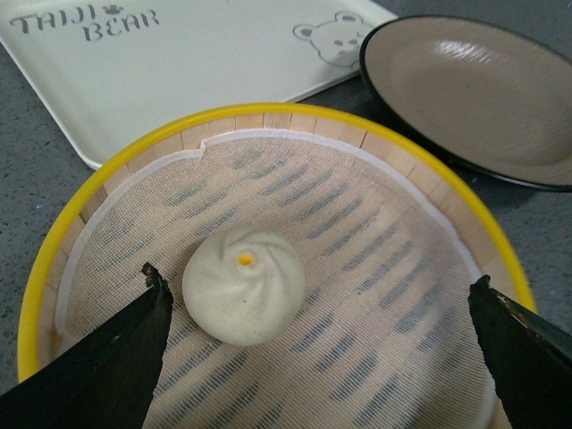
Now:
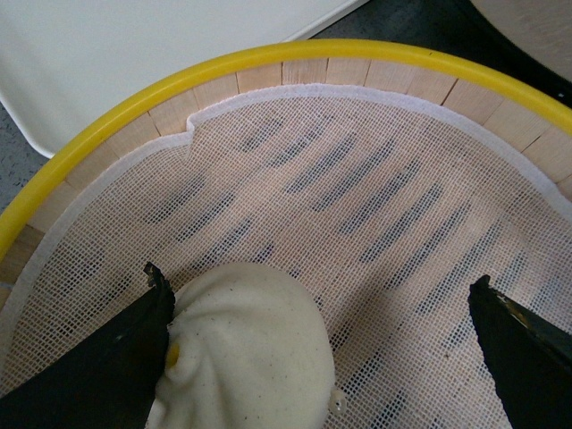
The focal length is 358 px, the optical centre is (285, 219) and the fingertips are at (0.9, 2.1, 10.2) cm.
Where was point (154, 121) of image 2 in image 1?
[182, 139]
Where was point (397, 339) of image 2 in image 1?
[329, 283]
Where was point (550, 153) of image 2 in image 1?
[421, 177]
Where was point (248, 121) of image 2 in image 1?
[239, 149]
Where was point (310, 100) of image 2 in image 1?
[279, 140]
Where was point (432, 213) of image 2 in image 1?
[354, 213]
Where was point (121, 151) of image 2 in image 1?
[159, 154]
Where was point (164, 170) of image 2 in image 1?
[181, 173]
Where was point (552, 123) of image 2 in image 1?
[418, 158]
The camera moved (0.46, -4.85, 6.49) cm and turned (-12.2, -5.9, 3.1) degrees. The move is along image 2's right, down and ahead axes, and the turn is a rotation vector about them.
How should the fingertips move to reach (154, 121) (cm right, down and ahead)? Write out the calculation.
Same point in image 1: (182, 139)
Lens distortion: small
Without the rotation = (182, 139) rotated by (12.2, 5.9, -3.1) degrees = (209, 62)
Shift in y = 62 − 121 = -59 px
Pixels from centre = 62 − 219 = -157 px
Depth = (focal length × move down − pixels from centre × move ahead) ÷ shift = (358 × (-4.85) − (-157) × 6.49) ÷ (-59) = (-1736.3 − (-1018.93)) ÷ (-59) = -717.37 ÷ (-59) = 12.2 cm
Right of the camera = (x − centre x) × depth ÷ focal length = (154 − 285) × 12.2 ÷ 358 = -4.5 cm
Down from the camera = (y − centre y) × depth ÷ focal length = (121 − 219) × 12.2 ÷ 358 = -3.3 cm
From the fingertips = (right, down, depth) − fingertips = (-4.5, -3.3, 12.2) − (0.9, 2.1, 10.2) = (-5.4, -5.4, 2.0) cm
Between the fingers? no
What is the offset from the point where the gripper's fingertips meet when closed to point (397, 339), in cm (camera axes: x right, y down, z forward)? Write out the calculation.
Same point in image 1: (329, 283)
Lens distortion: small
Without the rotation = (329, 283) rotated by (12.2, 5.9, -3.1) degrees = (368, 203)
Shift in y = 203 − 339 = -136 px
Pixels from centre = 203 − 219 = -16 px
Depth = (focal length × move down − pixels from centre × move ahead) ÷ shift = (358 × (-4.85) − (-16) × 6.49) ÷ (-136) = (-1736.3 − (-103.84)) ÷ (-136) = -1632.46 ÷ (-136) = 12.0 cm
Right of the camera = (x − centre x) × depth ÷ focal length = (397 − 285) × 12.0 ÷ 358 = 3.8 cm
Down from the camera = (y − centre y) × depth ÷ focal length = (339 − 219) × 12.0 ÷ 358 = 4.0 cm
From the fingertips = (right, down, depth) − fingertips = (3.8, 4.0, 12.0) − (0.9, 2.1, 10.2) = (2.9, 1.9, 1.8) cm
Between the fingers? no
